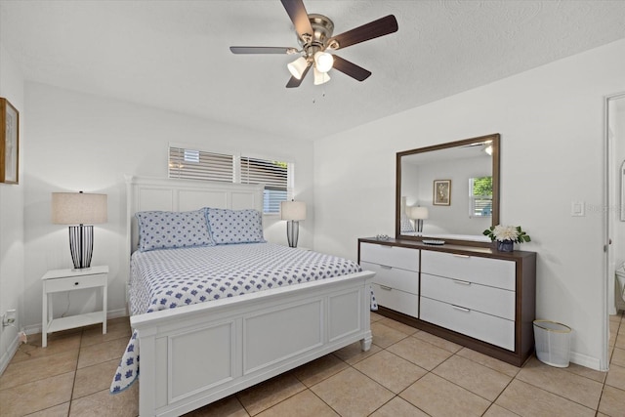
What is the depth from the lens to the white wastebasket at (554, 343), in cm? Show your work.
Edges: (552, 321), (552, 366)
Actual span across the view ~ 35.2 cm
Apparent span = 366 - 321 = 45 px
Focal length ~ 280 px
Depth = focal length * actual span / apparent span = 280 * 35.2 / 45 = 219.0 cm
